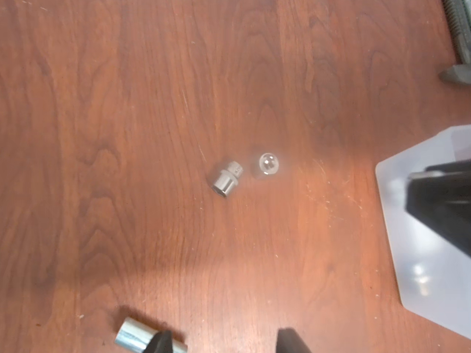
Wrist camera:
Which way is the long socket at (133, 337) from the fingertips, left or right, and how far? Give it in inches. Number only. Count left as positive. 2.4
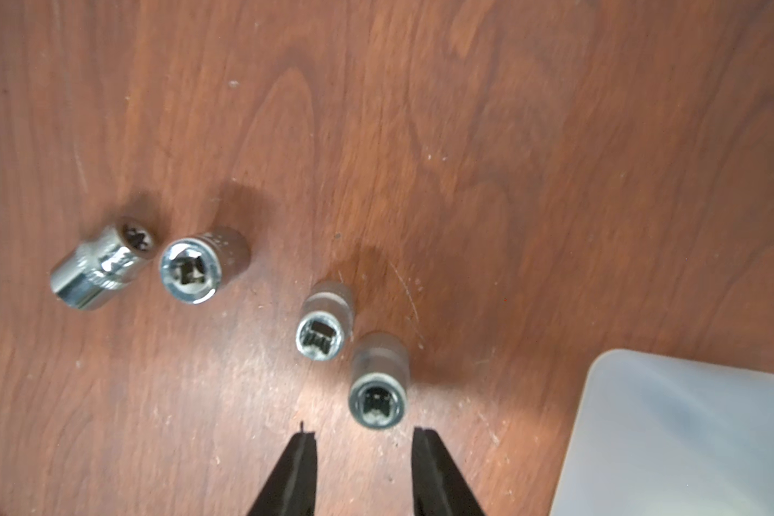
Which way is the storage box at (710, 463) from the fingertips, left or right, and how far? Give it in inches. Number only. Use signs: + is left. -4.3
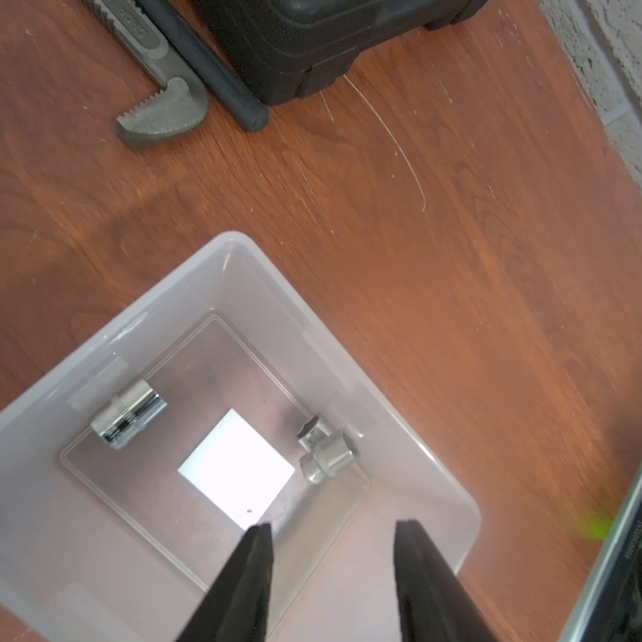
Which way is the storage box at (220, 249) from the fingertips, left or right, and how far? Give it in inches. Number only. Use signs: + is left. 1.6
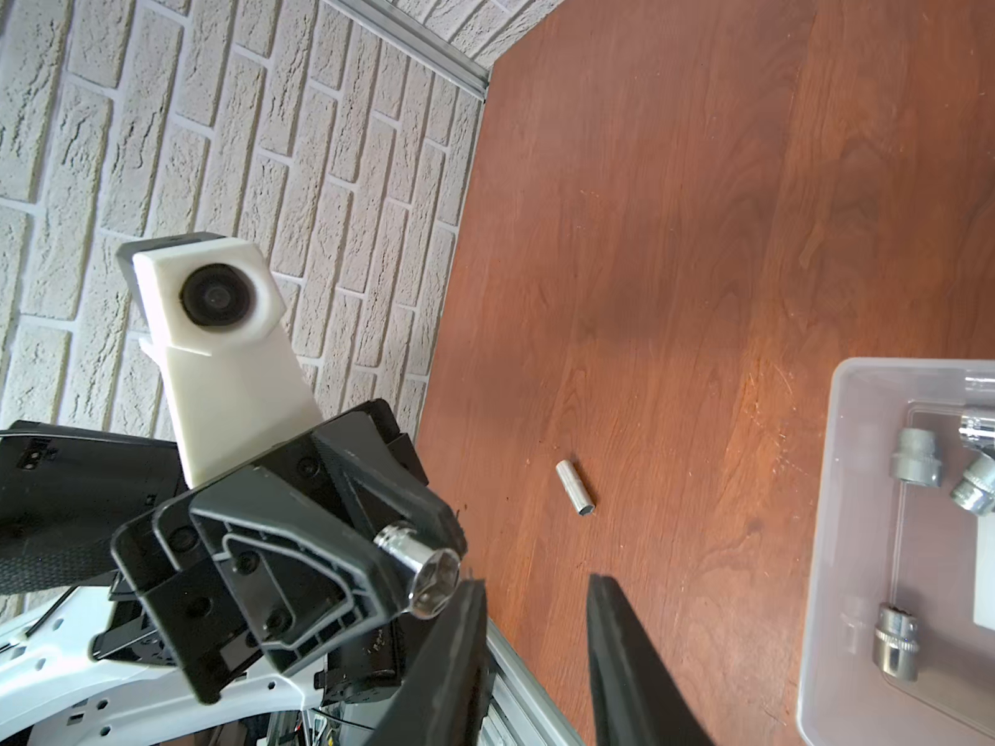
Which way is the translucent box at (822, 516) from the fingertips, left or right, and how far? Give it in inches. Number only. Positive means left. -4.5
